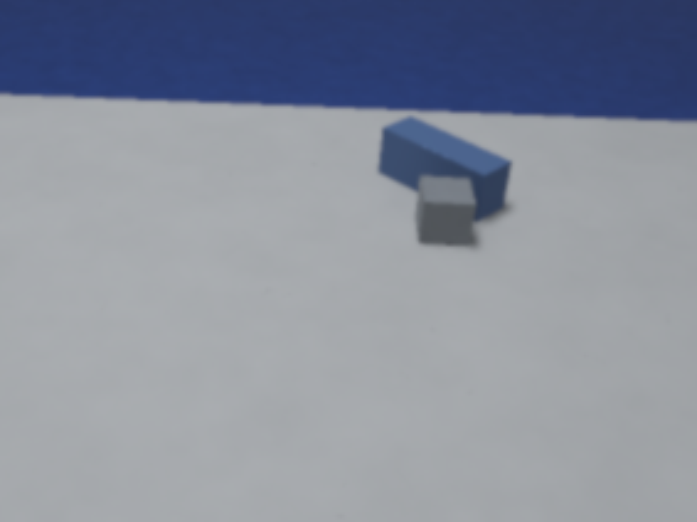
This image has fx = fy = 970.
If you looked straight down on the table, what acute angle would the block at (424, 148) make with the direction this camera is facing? 50 deg.
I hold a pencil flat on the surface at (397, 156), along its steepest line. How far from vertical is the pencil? 0 deg.
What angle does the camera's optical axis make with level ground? 34 deg.
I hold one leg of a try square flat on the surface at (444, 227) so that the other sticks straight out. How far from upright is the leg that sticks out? 90 deg.
